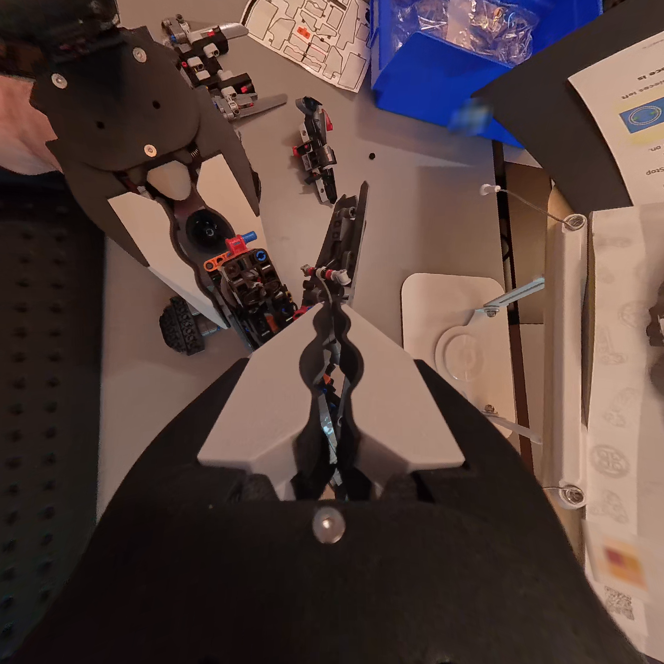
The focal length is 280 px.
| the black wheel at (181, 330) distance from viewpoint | 27.6 centimeters. |
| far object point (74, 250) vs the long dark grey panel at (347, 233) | Point (74, 250). |
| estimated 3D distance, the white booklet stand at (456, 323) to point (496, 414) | 12.4 centimeters. |
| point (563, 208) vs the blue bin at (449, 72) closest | Point (563, 208). |
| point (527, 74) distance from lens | 28.6 centimeters. |
